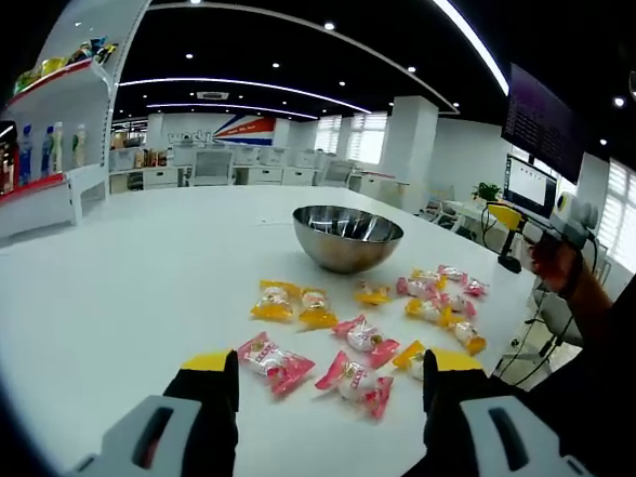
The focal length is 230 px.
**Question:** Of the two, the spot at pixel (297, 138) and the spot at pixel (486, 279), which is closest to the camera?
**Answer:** The spot at pixel (486, 279).

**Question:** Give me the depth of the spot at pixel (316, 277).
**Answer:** ~38.0 cm.

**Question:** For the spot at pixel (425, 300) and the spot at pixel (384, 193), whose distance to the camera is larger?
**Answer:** The spot at pixel (384, 193).

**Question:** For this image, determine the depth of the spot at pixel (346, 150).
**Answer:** ~607.6 cm.

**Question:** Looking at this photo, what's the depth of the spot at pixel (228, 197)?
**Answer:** ~83.4 cm.

